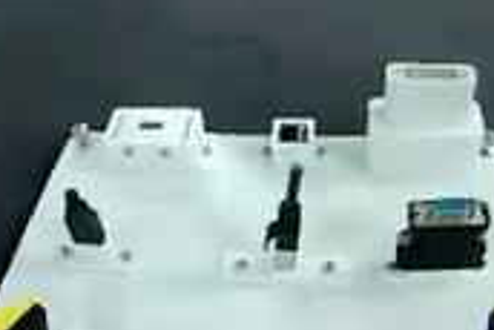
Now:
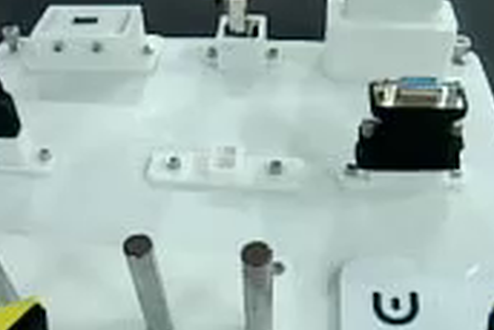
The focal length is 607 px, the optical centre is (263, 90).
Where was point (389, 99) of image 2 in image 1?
[423, 218]
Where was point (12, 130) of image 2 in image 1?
[98, 239]
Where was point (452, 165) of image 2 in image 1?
[476, 264]
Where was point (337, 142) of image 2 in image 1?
[379, 242]
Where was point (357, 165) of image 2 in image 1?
[397, 264]
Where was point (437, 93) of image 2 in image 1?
[464, 211]
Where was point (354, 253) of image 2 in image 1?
out of view
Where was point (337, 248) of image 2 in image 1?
out of view
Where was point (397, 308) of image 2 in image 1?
out of view
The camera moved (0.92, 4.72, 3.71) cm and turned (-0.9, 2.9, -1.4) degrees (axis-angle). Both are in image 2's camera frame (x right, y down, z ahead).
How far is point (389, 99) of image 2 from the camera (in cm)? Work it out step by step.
Same point in image 1: (423, 218)
Lens distortion: too large to triangulate
Estimated depth ≈ 20.3 cm
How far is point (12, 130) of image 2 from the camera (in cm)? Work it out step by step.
Same point in image 1: (98, 239)
Lens distortion: too large to triangulate
Estimated depth ≈ 22.8 cm
